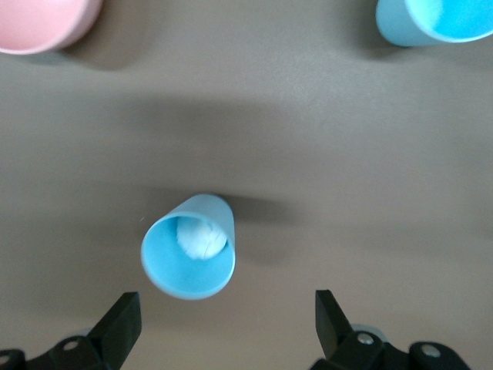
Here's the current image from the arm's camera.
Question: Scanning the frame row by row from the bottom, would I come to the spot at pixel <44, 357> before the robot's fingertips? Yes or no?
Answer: yes

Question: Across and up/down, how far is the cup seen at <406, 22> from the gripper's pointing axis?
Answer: right: 12.0 centimeters and up: 16.7 centimeters

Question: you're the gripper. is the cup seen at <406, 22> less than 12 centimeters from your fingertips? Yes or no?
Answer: no

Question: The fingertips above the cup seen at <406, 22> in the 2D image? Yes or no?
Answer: no

